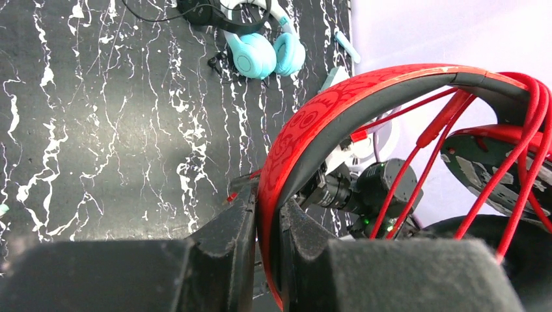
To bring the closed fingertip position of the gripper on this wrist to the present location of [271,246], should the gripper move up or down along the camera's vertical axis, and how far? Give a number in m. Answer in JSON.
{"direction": "down", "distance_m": 0.018}

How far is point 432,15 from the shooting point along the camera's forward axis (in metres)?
0.697

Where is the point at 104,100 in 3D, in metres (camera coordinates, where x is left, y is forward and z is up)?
(0.257, 0.430, 0.090)

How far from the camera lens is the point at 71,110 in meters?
0.404

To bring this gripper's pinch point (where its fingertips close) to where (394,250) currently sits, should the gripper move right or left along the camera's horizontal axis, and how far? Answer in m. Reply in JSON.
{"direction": "right", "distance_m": 0.017}

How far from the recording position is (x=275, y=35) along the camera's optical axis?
0.653 m

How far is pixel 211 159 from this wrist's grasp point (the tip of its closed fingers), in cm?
40.5

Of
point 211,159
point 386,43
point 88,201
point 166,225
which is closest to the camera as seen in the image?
point 88,201

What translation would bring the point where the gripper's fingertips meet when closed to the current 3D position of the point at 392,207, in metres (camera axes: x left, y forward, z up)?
(-0.157, 0.207, -0.045)

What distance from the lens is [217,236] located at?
8.1 cm

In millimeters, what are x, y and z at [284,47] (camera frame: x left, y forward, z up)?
(-29, 589, 233)

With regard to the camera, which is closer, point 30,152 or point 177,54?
point 30,152

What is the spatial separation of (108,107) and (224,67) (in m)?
0.231

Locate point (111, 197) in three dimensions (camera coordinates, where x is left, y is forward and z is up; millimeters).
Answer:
(245, 430, -59)

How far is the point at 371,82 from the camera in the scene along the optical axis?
11.2 cm

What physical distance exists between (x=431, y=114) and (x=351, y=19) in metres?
0.396

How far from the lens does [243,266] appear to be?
0.257ft

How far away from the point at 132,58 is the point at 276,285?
466 mm

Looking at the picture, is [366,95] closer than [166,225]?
Yes

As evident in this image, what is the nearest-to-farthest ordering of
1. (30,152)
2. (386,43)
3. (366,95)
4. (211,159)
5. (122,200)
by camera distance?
(366,95)
(30,152)
(122,200)
(211,159)
(386,43)

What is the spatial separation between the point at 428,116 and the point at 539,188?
625 millimetres

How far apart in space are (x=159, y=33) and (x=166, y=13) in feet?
0.135

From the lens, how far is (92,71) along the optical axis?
1.385 feet

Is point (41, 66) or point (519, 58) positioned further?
point (519, 58)

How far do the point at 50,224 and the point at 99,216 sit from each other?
0.059 metres

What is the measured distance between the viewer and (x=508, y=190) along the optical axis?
0.537 feet

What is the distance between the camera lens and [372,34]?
83.2 centimetres
